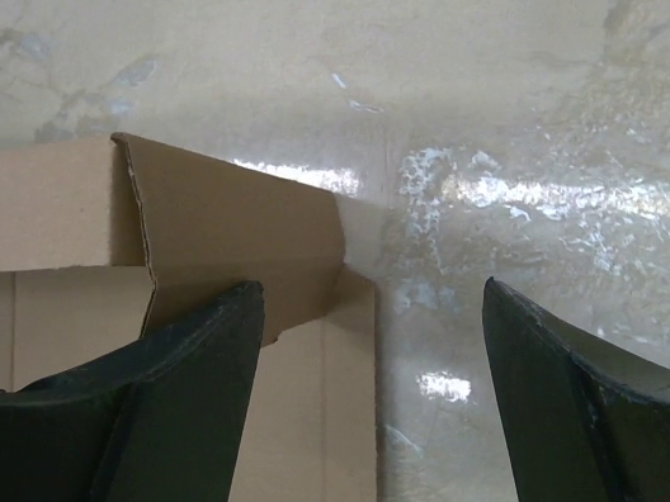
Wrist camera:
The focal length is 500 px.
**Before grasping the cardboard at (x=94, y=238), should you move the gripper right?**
No.

